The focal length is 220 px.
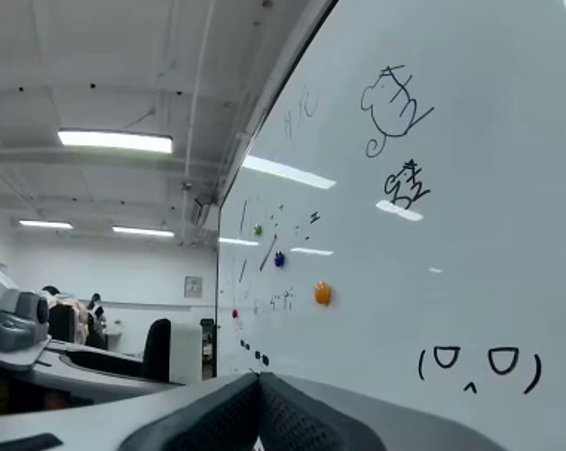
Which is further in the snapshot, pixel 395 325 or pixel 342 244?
pixel 342 244

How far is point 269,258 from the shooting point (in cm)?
46.6

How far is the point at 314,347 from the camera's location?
0.913ft

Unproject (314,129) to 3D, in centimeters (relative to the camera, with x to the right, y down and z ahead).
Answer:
(5.3, -16.1, 37.3)

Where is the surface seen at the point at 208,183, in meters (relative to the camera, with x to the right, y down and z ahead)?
(-1.168, -0.698, 3.474)

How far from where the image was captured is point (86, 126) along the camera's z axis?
227.1 cm

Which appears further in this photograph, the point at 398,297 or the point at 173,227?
the point at 173,227

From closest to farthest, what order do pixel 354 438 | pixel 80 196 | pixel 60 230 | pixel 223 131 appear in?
pixel 354 438 → pixel 223 131 → pixel 80 196 → pixel 60 230

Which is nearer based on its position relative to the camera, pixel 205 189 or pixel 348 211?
pixel 348 211

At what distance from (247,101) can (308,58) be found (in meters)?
2.219

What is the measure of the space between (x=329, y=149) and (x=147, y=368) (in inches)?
13.24

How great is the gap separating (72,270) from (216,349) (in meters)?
5.411

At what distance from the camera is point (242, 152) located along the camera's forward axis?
218.2 cm

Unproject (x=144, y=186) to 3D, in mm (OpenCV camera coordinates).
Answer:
(-2344, -746, 3466)

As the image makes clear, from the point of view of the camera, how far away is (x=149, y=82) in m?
2.088

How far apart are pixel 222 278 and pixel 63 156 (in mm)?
3726

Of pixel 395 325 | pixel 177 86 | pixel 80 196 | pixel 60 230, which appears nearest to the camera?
pixel 395 325

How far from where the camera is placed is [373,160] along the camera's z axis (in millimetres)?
245

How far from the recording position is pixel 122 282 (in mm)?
4238

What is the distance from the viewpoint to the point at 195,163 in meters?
3.171

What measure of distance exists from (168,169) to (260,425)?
148.56 inches

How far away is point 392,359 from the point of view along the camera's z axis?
17.3 cm

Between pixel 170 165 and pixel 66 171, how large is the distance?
6.068 ft
